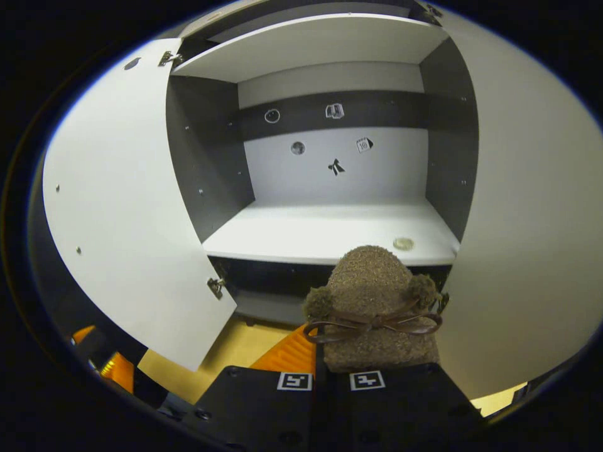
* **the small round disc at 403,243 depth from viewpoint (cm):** 29.4
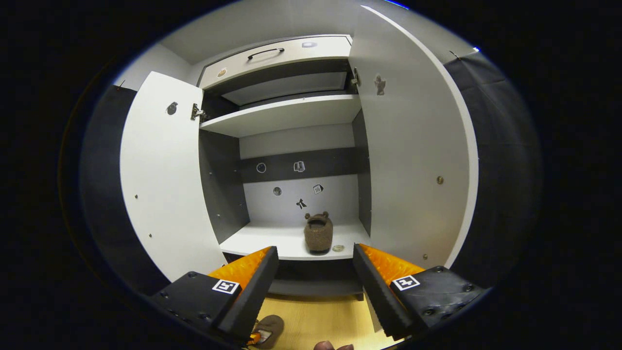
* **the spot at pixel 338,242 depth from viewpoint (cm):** 44.4
